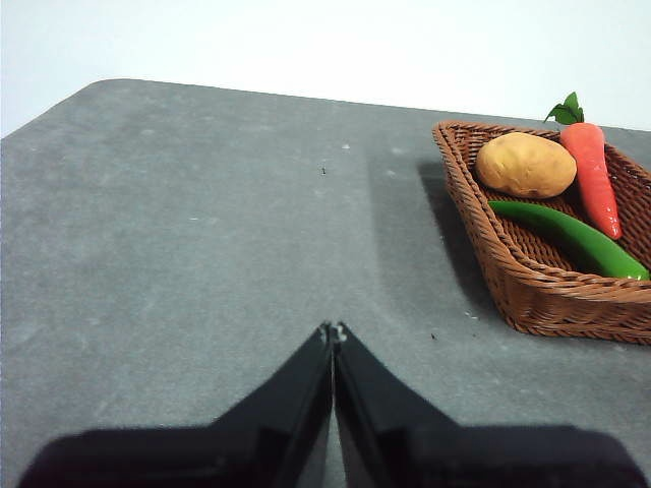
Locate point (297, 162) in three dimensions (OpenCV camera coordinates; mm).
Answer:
(-39, -91, 509)

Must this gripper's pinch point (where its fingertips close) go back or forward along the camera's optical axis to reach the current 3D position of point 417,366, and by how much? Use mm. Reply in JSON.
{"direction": "forward", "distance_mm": 149}

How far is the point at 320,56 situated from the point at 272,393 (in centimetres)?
67.7

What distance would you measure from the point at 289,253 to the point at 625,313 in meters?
0.230

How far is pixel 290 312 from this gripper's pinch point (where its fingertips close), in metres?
0.178

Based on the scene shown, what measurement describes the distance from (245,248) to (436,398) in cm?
18.2

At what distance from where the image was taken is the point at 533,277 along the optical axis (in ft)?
0.871

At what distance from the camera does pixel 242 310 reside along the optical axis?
0.997 feet

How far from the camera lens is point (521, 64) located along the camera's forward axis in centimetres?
71.6

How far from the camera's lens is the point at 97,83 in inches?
26.46

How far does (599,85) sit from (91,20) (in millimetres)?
773

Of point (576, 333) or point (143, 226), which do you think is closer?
point (576, 333)

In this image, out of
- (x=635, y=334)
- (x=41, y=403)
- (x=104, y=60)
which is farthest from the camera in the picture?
(x=104, y=60)

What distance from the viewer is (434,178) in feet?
1.692

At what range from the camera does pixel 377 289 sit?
33.9cm

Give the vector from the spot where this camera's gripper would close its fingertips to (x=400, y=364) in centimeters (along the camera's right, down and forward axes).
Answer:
(4.1, 4.6, 14.8)

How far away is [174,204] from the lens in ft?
1.325

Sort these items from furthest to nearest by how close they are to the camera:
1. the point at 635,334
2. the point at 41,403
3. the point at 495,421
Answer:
the point at 635,334 > the point at 495,421 > the point at 41,403

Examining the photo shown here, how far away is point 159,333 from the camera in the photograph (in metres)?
0.278

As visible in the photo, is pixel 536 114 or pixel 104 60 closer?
pixel 104 60

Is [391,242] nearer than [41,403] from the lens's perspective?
No

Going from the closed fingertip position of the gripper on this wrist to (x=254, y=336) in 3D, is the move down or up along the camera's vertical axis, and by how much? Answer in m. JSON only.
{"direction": "down", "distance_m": 0.030}

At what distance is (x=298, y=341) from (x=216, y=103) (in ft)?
1.548

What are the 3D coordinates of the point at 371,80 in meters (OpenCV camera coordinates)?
(0.059, -0.253, 0.715)

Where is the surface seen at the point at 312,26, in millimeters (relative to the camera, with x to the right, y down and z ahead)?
(-29, -314, 668)

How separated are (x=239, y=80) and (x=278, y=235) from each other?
1.350 ft

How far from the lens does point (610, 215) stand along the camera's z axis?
41.4 cm
